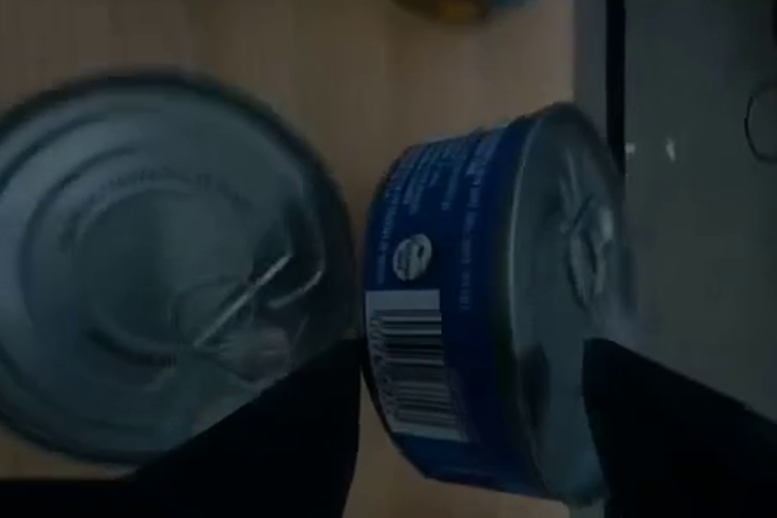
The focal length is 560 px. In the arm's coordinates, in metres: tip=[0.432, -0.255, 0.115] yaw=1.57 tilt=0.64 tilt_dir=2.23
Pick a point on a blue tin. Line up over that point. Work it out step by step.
Blue tin: pixel (492, 299)
Going straight down, the gripper lands at: (469, 361)
Gap right in the picture ≈ -0.006 m (measured parallel to the ground, though from here the point appears right of the landing spot)
Gap up in the picture ≈ 0.012 m
Picture right, in the arm's axes = (cos(yaw), sin(yaw)) = (cos(1.57), sin(1.57)) = (0.001, 1.000)
Picture up, in the arm's axes = (-sin(yaw), cos(yaw)) = (-1.000, 0.001)
Move = gap right · picture right + gap up · picture up = -0.006 · (0.001, 1.000) + 0.012 · (-1.000, 0.001) = (-0.012, -0.006) m
Goal = tip + move = (0.432, -0.255) + (-0.012, -0.006) = (0.420, -0.261) m
Distance to move = √((-0.012)² + (-0.006)²) = 0.013 m
Lined up before the move (within 0.02 m)? 0.013 < 0.02, so yes
